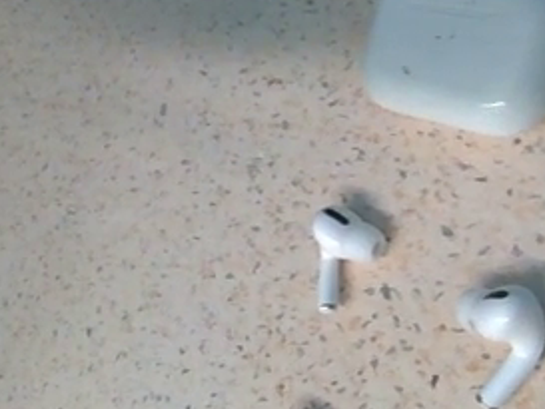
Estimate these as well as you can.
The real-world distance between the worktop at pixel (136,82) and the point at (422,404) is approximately 7.5in.
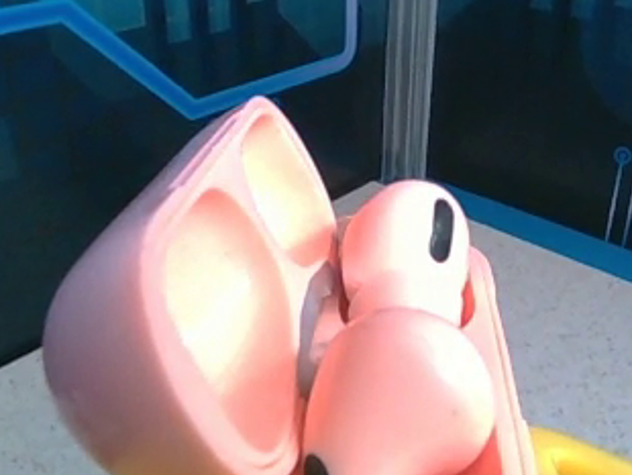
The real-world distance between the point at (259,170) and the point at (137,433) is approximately 1.7in.
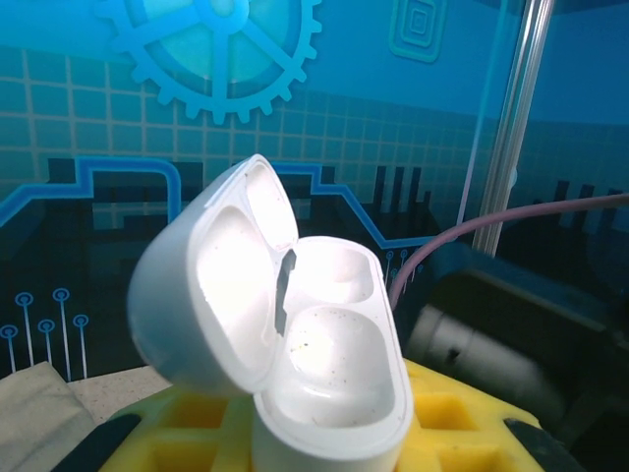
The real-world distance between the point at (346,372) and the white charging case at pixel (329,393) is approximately 0.2in.
